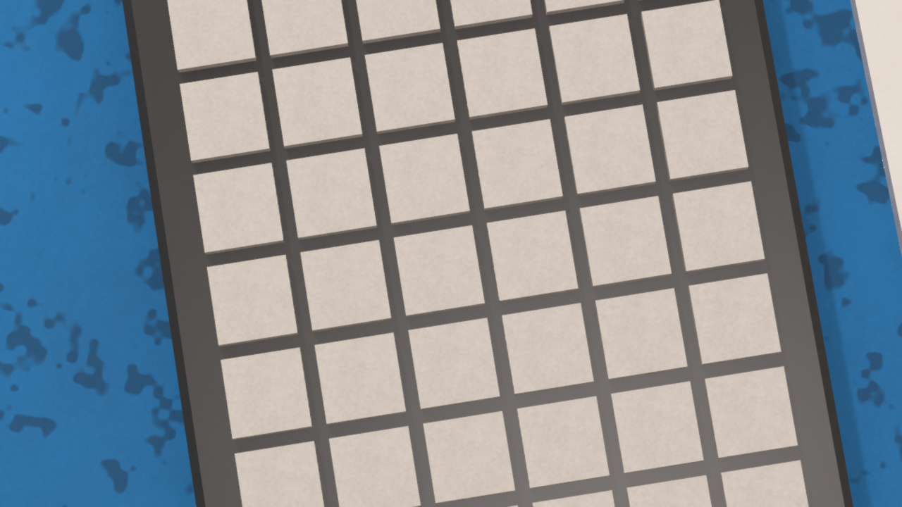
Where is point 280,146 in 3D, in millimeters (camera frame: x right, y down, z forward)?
(-35, -22, 578)

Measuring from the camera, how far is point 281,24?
1.898 ft

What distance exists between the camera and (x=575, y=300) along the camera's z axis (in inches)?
22.57

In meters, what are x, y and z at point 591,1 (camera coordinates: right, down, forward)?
(0.029, -0.051, 0.579)

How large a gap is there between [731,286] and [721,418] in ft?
0.088

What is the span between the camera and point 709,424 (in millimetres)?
570

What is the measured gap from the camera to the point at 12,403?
0.585m

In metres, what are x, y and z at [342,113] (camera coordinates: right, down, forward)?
(-0.022, -0.028, 0.576)

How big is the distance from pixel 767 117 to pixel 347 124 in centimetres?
8.5

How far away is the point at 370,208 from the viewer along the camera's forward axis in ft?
1.880

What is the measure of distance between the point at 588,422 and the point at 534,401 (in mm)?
12

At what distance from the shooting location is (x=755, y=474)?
1.855 ft

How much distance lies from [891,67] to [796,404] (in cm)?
7.4

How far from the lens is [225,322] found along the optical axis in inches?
22.44

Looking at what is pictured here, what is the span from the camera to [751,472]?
0.565m

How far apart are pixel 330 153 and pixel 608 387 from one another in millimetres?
74

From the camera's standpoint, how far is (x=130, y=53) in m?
0.583

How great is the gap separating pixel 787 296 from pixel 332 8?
109 millimetres
